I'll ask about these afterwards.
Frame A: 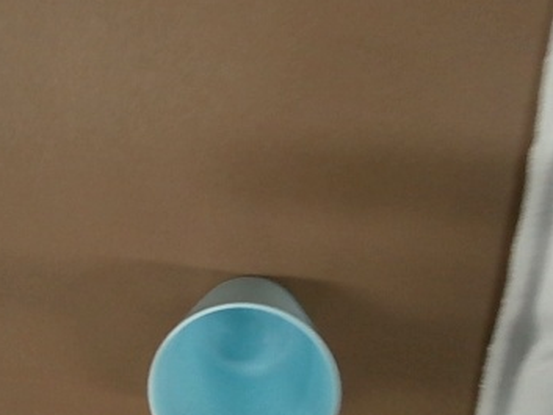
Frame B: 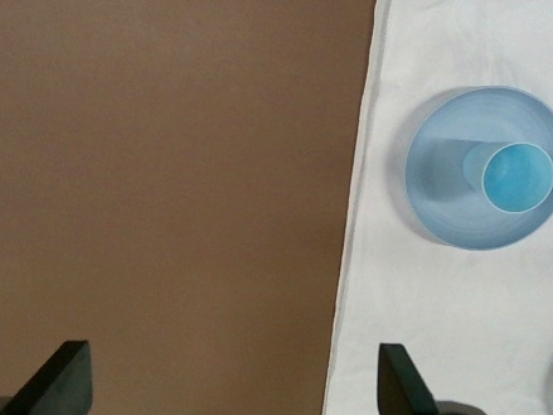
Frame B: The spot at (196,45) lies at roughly 56.8 cm from the camera.
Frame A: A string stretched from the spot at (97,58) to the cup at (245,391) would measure 18.5 cm.
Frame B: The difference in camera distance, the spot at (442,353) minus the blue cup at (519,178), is 11.2 cm.
